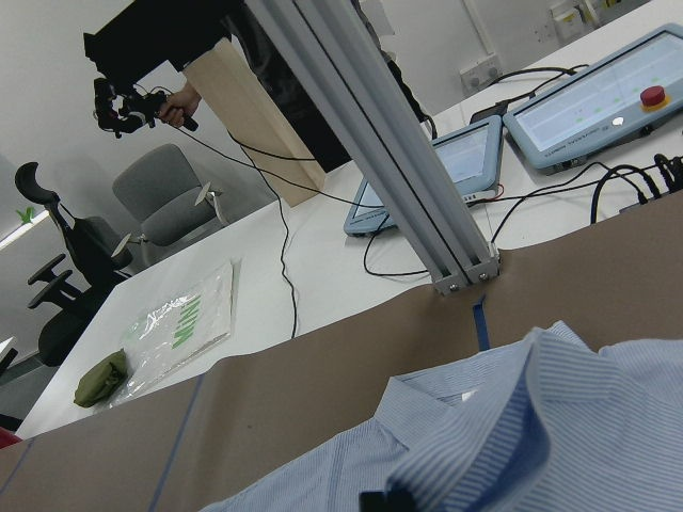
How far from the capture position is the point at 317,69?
386 millimetres

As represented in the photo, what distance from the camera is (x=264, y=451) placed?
51.1cm

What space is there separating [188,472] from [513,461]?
1.373 ft

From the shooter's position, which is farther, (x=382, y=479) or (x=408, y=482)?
(x=382, y=479)

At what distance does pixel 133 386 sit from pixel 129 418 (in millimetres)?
315

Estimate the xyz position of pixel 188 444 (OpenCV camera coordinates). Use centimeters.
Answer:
(-18.5, 22.8, 59.1)

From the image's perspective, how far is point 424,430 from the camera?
41.7 cm

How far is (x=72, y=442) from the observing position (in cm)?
76.2

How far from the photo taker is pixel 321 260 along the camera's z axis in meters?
0.954

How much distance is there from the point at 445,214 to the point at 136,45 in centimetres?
87.2

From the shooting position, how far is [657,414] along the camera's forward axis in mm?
323

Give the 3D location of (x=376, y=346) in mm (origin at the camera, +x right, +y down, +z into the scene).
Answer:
(36, 99, 531)

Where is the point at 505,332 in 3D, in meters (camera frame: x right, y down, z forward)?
(0.147, 0.071, 0.447)

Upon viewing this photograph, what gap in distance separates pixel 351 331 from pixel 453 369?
0.154m

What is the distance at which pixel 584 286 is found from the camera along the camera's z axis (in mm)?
434

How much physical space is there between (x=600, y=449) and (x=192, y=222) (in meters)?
2.320

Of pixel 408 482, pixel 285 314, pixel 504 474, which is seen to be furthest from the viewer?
pixel 285 314

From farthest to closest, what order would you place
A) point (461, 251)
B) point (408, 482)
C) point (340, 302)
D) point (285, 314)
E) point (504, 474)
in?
point (285, 314), point (340, 302), point (461, 251), point (504, 474), point (408, 482)

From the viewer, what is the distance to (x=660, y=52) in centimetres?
75.9

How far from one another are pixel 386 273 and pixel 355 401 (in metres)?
0.341

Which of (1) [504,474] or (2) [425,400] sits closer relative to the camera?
(1) [504,474]

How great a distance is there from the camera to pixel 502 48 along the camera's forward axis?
220.7cm

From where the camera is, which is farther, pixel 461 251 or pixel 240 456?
pixel 240 456
